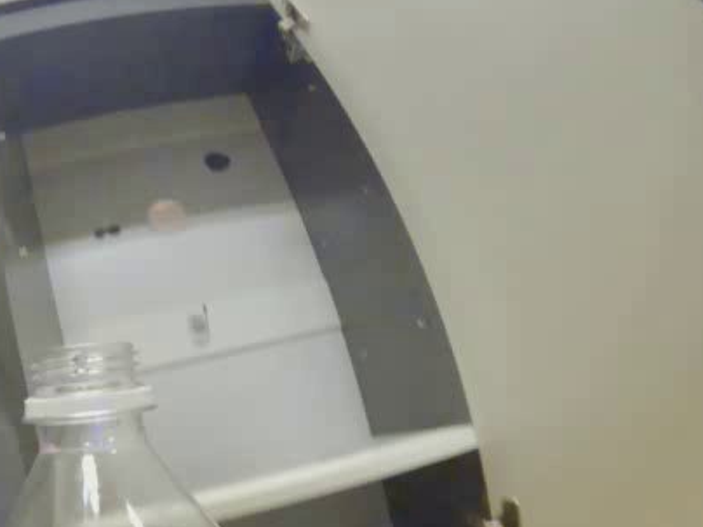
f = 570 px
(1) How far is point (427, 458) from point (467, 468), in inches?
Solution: 3.1 in
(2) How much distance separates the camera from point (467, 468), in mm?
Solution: 501 mm
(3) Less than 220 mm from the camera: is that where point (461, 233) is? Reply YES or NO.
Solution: NO
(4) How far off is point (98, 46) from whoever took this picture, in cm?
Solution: 63.8 cm
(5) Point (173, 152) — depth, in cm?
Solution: 83.3 cm
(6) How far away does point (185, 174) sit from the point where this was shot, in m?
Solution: 0.821 m
